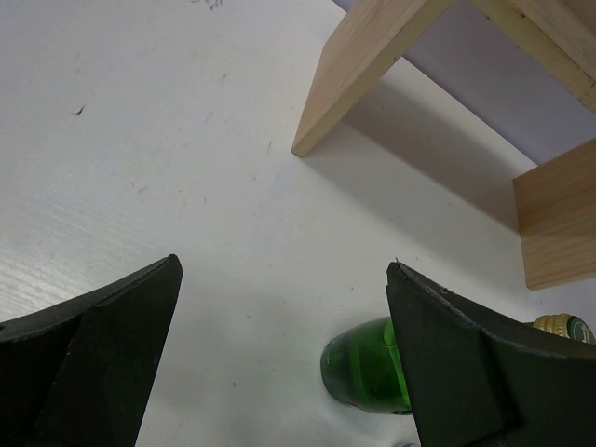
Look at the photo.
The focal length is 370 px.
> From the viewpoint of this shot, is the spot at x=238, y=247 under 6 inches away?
No
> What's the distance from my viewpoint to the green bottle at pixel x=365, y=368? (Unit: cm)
25.2 centimeters
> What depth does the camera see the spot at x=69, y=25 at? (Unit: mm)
308 millimeters
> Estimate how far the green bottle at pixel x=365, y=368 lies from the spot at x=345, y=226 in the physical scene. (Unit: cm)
15.8 centimeters
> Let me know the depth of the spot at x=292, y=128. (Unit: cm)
39.1 centimeters
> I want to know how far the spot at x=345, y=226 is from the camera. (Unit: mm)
376 millimeters
